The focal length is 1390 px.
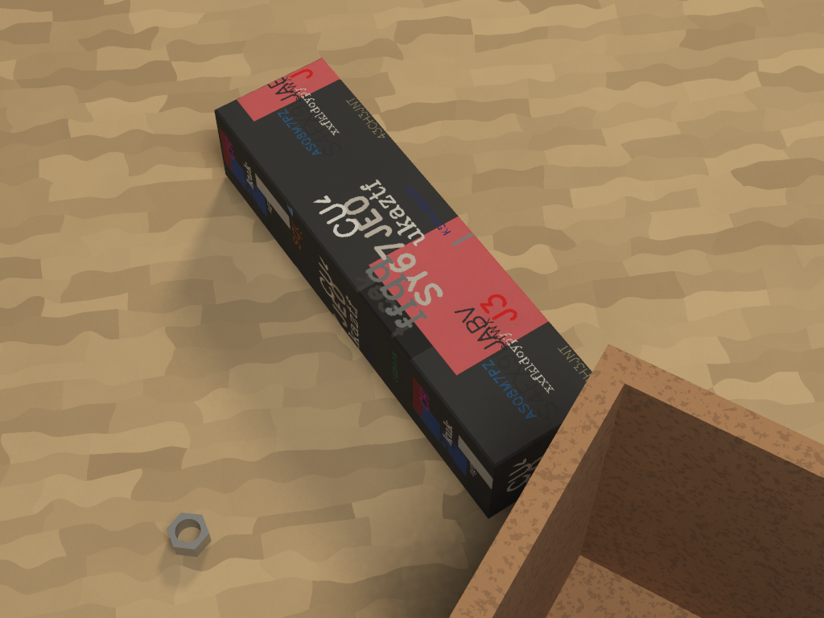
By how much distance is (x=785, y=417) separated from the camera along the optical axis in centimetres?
50.8

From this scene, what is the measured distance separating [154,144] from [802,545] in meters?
0.31

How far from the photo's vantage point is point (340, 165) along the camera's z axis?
20.42 inches

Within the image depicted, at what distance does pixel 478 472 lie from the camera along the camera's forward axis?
1.537 ft

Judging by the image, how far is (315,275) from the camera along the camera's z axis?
0.52m

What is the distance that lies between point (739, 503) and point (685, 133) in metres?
0.23

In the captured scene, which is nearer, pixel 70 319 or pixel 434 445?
pixel 434 445

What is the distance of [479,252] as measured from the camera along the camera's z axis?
1.631ft

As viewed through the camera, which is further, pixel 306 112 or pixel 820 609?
pixel 306 112

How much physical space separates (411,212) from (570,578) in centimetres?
14.1

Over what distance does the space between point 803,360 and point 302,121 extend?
0.21 meters

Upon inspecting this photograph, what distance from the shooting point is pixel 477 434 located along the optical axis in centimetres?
45.7

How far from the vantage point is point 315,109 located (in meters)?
0.53

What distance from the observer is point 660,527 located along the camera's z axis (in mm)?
429

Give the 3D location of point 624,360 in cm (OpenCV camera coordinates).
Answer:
(5.8, 1.4, 38.1)

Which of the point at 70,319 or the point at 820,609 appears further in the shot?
the point at 70,319

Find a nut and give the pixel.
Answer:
(183, 524)

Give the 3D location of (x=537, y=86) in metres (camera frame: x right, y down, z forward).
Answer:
(0.053, -0.095, 0.595)
